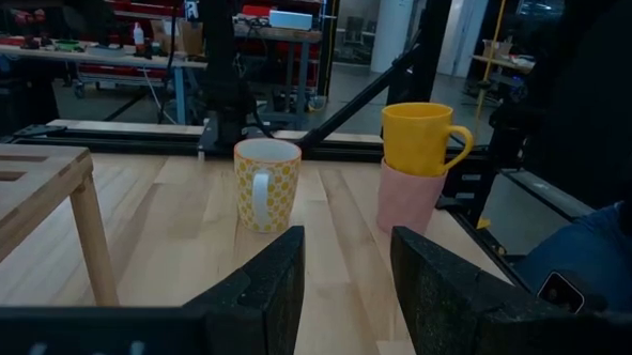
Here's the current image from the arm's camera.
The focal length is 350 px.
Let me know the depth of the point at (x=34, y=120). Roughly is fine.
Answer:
94 in
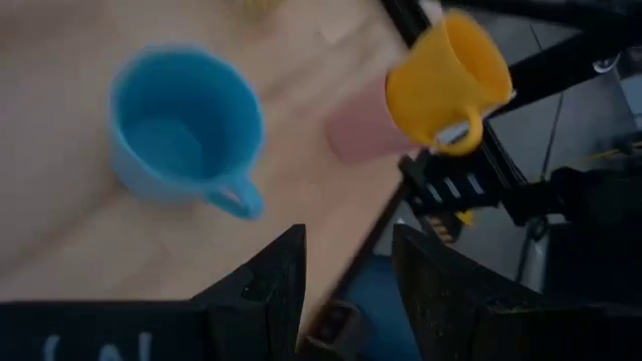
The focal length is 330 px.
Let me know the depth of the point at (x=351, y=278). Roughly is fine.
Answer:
15 in
